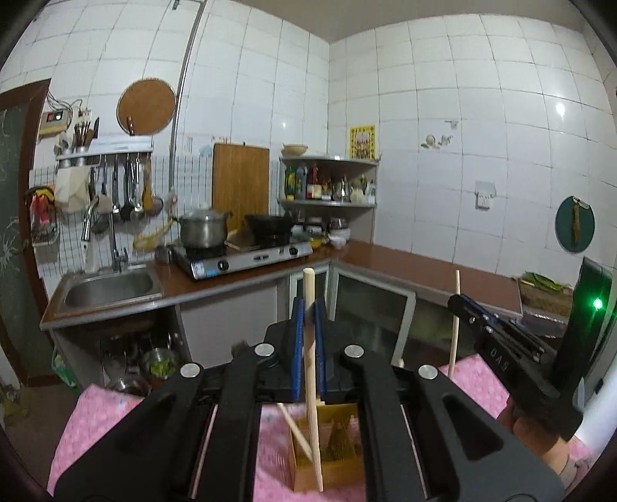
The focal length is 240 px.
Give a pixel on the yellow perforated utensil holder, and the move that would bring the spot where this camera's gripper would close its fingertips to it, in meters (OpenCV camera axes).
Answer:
[332, 448], offset (0.038, 0.284, 0.143)

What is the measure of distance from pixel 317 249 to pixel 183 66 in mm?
1541

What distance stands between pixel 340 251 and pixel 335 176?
631 millimetres

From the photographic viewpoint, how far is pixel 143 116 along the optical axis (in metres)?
0.954

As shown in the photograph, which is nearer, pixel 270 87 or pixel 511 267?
pixel 511 267

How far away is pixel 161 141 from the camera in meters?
1.089

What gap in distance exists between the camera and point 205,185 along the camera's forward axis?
4.486 ft

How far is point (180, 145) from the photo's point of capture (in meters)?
1.184

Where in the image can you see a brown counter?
(405,267)

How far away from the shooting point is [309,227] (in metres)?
1.839

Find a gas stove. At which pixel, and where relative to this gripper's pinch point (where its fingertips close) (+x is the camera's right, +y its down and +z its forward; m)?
(247, 257), offset (-0.288, 0.019, 0.972)

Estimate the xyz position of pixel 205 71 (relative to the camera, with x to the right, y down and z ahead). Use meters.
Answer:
(-0.669, -1.134, 1.137)

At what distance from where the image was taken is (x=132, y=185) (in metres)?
0.981

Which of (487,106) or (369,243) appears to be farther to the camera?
(369,243)

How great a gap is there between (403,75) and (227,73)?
131.1cm

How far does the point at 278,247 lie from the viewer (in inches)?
49.09

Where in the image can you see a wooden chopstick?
(312, 394)

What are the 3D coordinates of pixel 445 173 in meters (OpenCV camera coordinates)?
(0.928, -0.486, 1.365)

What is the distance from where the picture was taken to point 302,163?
5.637 ft

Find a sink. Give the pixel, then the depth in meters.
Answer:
(108, 288), 0.772 meters

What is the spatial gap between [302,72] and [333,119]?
0.524m
